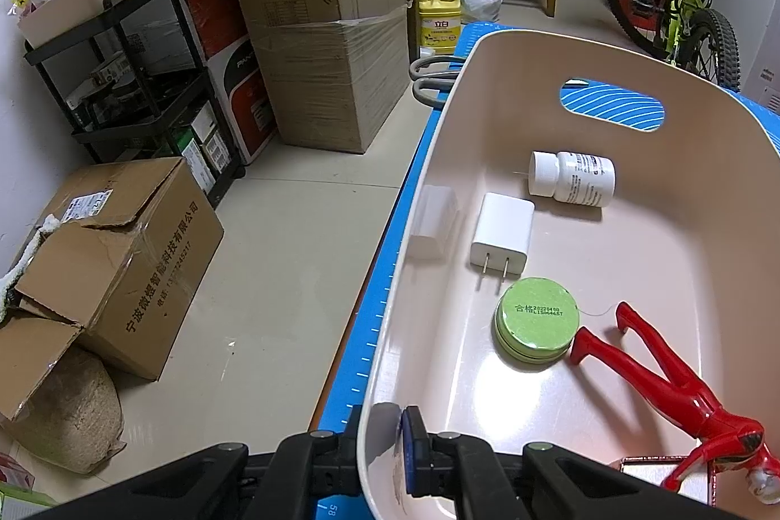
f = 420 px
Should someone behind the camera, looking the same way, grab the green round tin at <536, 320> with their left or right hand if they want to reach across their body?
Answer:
Left
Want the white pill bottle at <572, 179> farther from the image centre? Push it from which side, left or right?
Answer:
Left
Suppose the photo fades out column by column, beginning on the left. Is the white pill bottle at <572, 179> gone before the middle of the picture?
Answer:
No
